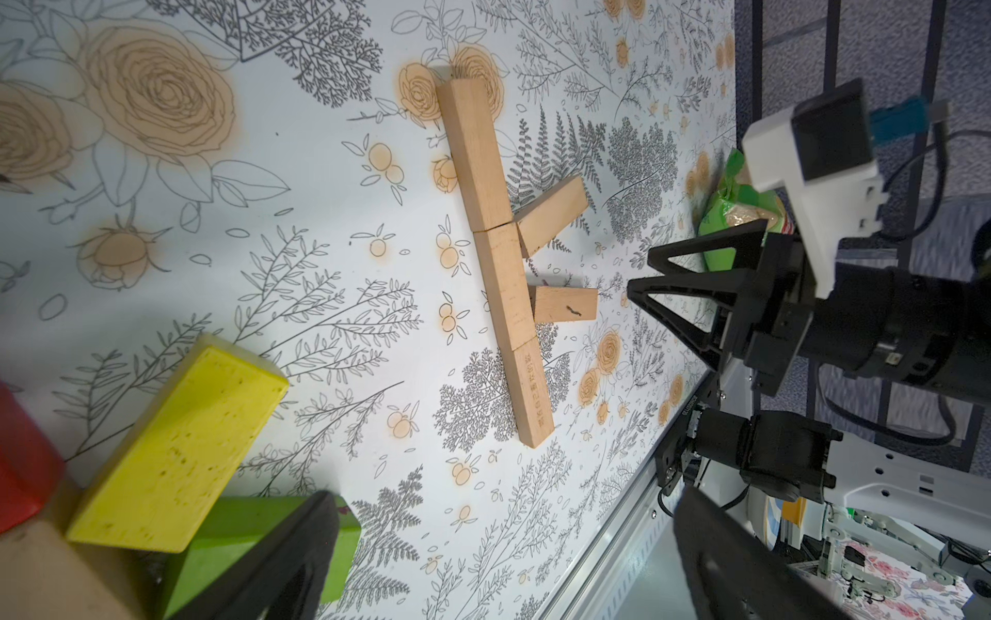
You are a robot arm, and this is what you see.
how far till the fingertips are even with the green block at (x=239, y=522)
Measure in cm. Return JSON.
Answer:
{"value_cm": 2.2}
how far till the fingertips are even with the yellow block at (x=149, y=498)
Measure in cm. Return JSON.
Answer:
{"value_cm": 0.9}
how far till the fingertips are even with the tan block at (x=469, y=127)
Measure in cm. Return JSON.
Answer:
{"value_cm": 15.0}
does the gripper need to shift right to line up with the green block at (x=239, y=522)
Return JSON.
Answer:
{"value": false}
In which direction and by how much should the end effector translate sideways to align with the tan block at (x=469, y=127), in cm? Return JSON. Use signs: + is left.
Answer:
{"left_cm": 1.7}
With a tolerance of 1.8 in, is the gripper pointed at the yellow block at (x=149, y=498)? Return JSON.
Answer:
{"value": false}
